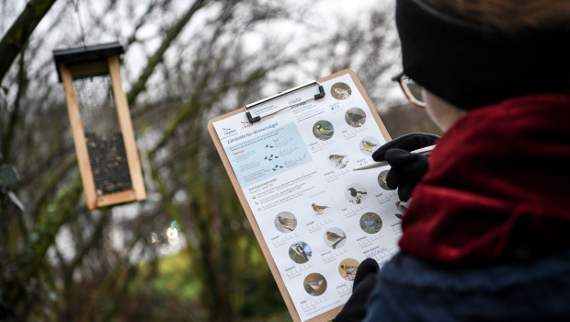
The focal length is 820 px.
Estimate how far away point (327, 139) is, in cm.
118.4
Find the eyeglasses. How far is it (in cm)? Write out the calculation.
Location: (411, 89)
Opposite edges: (397, 74), (425, 106)
Size in the image = sqrt((425 - 397)^2 + (106 - 74)^2) = 43 px
Physical size ≈ 5.1 cm
Depth = focal length * physical size / size in the image = 820 * 5.1 / 43 = 97.3 cm
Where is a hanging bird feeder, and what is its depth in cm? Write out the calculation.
Location: (101, 123)
Opposite edges: (85, 48), (118, 202)
Size in the image = sqrt((118 - 85)^2 + (202 - 48)^2) = 157 px
Physical size ≈ 29.2 cm
Depth = focal length * physical size / size in the image = 820 * 29.2 / 157 = 152.5 cm
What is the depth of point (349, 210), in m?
1.151
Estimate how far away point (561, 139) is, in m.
0.793
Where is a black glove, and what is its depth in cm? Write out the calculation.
Location: (404, 161)
Opposite edges: (398, 196), (414, 133)
Size in the image = sqrt((414 - 398)^2 + (196 - 133)^2) = 65 px
Physical size ≈ 8.5 cm
Depth = focal length * physical size / size in the image = 820 * 8.5 / 65 = 107.2 cm
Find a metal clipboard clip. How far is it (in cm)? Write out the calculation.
Location: (281, 95)
Opposite edges: (245, 114), (322, 86)
Size in the image = sqrt((322 - 245)^2 + (114 - 86)^2) = 82 px
Physical size ≈ 11.8 cm
Depth = focal length * physical size / size in the image = 820 * 11.8 / 82 = 118.0 cm
